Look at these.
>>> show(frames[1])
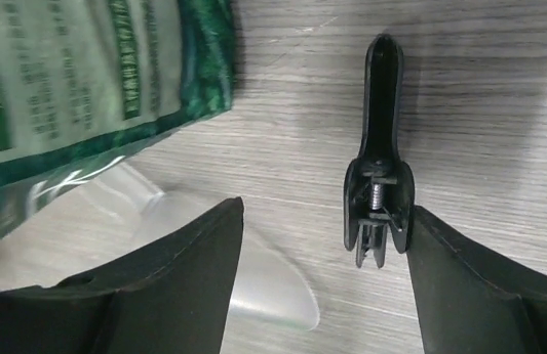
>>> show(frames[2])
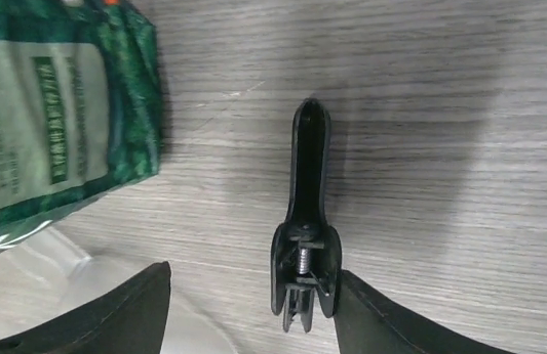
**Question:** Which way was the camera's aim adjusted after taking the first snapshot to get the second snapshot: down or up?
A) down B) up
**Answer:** B

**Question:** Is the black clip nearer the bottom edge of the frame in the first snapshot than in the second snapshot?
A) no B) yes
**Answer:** A

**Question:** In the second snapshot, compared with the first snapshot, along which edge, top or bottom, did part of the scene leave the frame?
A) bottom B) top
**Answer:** A

